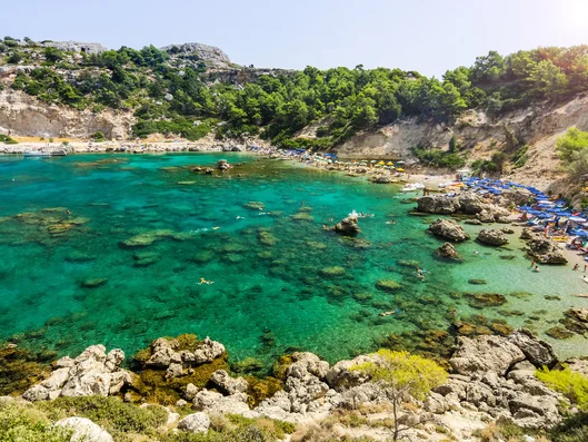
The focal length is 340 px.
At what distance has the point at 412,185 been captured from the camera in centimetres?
6592

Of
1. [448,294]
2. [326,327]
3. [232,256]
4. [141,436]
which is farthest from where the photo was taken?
[232,256]

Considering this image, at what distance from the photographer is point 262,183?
230ft

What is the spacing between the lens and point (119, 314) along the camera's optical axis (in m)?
25.3

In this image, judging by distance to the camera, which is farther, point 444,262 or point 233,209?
point 233,209

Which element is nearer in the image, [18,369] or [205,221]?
[18,369]

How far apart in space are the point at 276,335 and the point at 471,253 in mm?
26099

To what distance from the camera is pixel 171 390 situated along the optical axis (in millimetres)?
19042

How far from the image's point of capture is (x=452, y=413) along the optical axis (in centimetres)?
1644

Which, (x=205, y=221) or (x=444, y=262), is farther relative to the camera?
(x=205, y=221)

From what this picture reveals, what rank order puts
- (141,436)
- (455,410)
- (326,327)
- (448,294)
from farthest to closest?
(448,294)
(326,327)
(455,410)
(141,436)

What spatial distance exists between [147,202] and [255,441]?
4950 cm

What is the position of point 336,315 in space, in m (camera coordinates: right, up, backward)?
(3.28, -7.41, -26.45)

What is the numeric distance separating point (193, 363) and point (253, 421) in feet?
24.1

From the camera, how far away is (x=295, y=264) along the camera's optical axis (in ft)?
114

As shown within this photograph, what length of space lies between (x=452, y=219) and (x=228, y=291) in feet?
117

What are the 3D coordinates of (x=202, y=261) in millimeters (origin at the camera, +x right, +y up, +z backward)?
(-9535, -4178, -34713)

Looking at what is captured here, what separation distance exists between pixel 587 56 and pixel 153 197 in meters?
91.8

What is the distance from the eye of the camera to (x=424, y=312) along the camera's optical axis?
27.1 metres

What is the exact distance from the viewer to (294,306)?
90.4 feet

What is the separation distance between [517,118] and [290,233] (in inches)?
2590

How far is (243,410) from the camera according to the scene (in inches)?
665

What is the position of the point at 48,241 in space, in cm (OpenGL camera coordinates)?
(-2802, -228, -3731)
